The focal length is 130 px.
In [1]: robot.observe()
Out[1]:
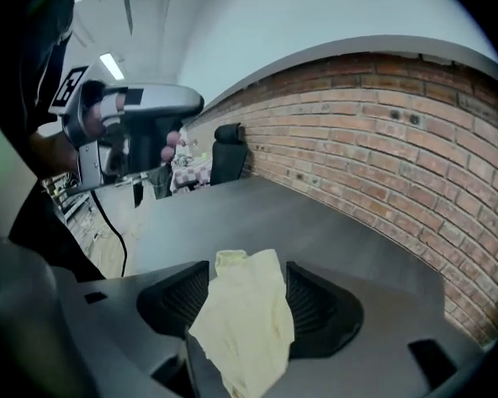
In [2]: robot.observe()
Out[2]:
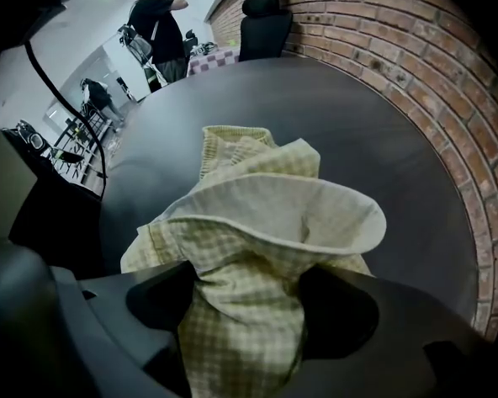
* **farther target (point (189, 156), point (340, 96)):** Point (340, 96).
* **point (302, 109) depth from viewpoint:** 188 mm.
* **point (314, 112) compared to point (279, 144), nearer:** Point (279, 144).
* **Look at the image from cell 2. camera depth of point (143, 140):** 205 mm.
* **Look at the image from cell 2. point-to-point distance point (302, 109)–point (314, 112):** 22 mm.
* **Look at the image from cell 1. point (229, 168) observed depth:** 1001 mm.
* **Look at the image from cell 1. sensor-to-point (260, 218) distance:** 487 mm.
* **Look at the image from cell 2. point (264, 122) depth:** 179 mm.
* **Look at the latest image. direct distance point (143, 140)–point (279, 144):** 269 mm.
